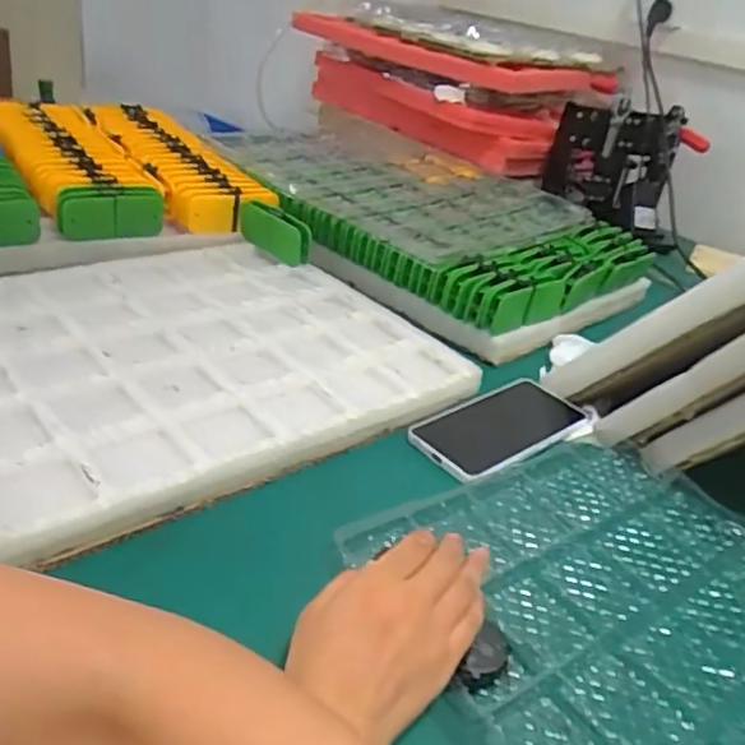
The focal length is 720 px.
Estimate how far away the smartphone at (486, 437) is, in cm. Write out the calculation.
Edges: (408, 438), (587, 417)
True span parallel to the image plane ~ 15.8 cm
Span in pixels = sqrt((587 - 408)**2 + (438 - 417)**2) = 180 px
Distance = focal length * true span / span in pixels = 720 * 15.8 / 180 = 63.2 cm
